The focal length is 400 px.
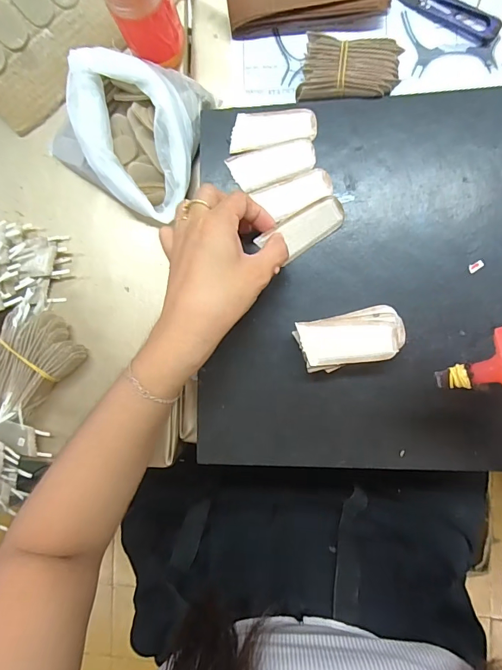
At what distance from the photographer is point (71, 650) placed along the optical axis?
0.847 feet

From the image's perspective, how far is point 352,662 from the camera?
231mm

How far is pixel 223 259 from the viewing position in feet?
0.87

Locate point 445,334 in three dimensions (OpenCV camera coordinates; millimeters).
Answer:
(155, 0, 319)

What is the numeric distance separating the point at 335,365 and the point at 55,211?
0.29 m

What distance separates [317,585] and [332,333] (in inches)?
9.01

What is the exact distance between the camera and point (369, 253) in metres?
0.33

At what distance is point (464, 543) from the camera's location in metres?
0.47

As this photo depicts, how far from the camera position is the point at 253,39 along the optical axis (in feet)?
1.19

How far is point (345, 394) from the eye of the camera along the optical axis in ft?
1.07

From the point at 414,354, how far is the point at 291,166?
0.606 feet

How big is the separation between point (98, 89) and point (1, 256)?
16.2 centimetres

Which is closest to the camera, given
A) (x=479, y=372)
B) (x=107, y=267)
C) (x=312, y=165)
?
(x=479, y=372)

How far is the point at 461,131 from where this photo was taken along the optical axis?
31.9 centimetres

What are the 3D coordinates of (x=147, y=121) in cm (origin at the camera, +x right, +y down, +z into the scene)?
(-8.5, -17.5, 32.7)

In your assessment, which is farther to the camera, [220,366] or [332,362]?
[220,366]

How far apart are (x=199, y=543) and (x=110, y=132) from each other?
1.285ft

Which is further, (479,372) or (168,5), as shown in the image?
(168,5)

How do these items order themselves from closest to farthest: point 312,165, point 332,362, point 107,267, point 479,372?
point 479,372 < point 332,362 < point 312,165 < point 107,267

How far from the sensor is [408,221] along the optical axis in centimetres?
32.4

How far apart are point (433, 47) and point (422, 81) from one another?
0.03 meters

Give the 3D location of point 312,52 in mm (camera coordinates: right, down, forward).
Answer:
(49, -226, 321)

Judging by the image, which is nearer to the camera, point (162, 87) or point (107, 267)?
point (162, 87)
